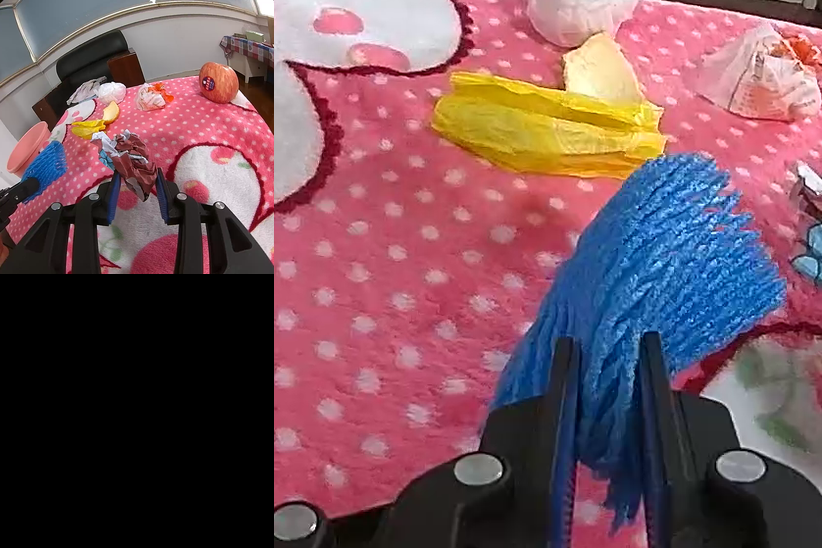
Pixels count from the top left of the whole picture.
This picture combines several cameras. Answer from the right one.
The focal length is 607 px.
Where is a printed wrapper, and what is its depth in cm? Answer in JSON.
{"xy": [757, 83], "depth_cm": 30.6}
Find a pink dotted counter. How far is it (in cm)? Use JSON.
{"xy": [301, 322], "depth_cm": 18.1}
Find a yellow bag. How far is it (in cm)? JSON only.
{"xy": [546, 131], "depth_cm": 24.5}
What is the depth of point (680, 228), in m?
0.142
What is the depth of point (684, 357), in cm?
13.1
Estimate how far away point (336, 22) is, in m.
0.313
